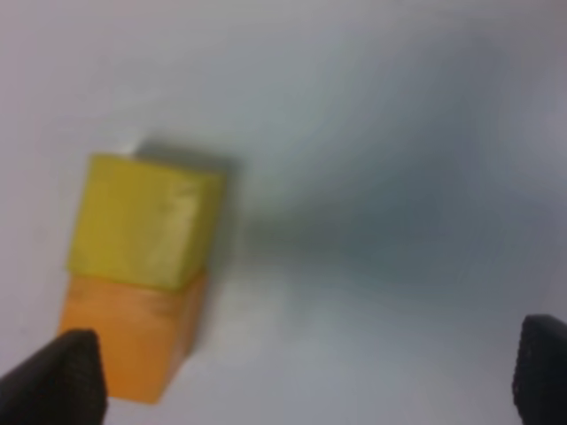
<question>For a two-finger grasp, how wide is the yellow block seen at column 146, row 221?</question>
<answer>4.9 centimetres</answer>
<question>How far is the orange block seen at column 144, row 327 away from the yellow block seen at column 146, row 221?</question>
<answer>3.4 centimetres</answer>
